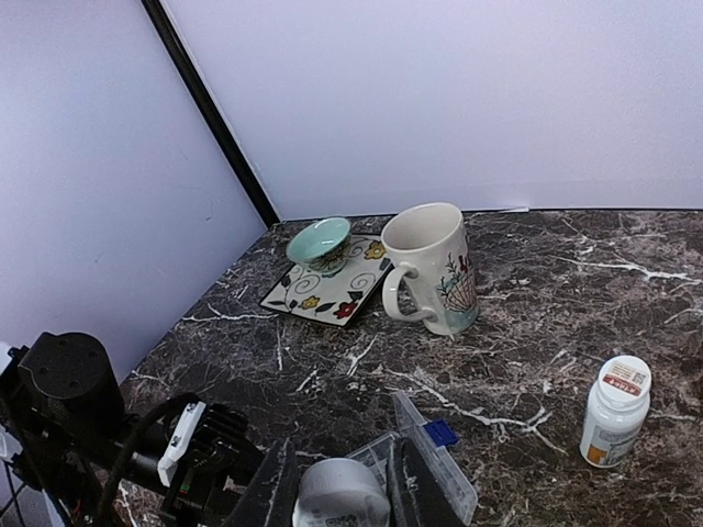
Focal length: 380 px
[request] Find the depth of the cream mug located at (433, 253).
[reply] Depth: 36.3 centimeters.
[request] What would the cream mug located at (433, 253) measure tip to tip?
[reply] About 15.2 centimeters, I think.
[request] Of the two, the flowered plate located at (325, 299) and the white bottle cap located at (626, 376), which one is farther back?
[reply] The flowered plate is more distant.
